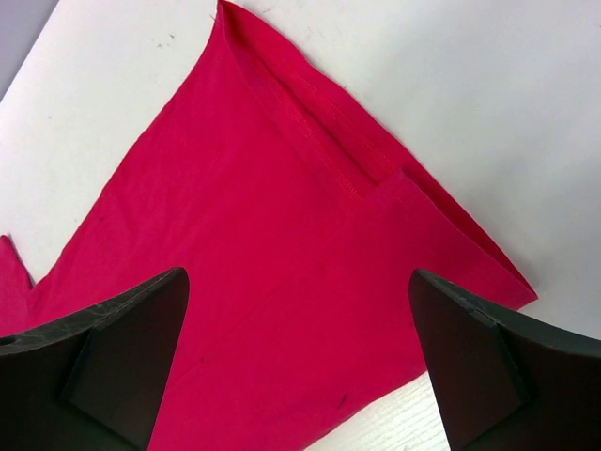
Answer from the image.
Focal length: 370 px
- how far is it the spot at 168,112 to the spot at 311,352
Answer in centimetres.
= 25.5
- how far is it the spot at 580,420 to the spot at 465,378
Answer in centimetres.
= 3.9
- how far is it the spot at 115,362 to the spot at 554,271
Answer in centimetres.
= 23.9
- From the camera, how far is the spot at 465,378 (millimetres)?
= 96
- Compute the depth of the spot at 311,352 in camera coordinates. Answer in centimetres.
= 28.7
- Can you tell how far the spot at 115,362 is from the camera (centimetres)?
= 9.3
